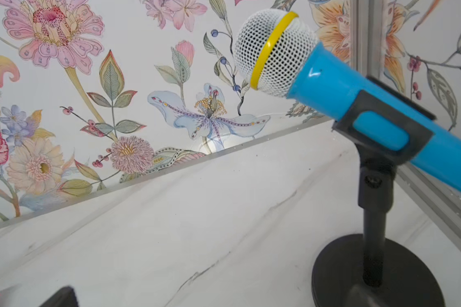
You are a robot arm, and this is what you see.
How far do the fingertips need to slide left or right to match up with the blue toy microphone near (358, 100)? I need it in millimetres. With respect to the gripper tips, the lateral displacement of the blue toy microphone near (358, 100) is 90 mm right.
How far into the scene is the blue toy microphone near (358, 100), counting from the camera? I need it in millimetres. The blue toy microphone near (358, 100) has a depth from the camera of 162 mm.
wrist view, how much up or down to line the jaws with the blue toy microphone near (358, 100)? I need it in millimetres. To line the gripper up with the blue toy microphone near (358, 100) in its own frame, it must move 37 mm up.
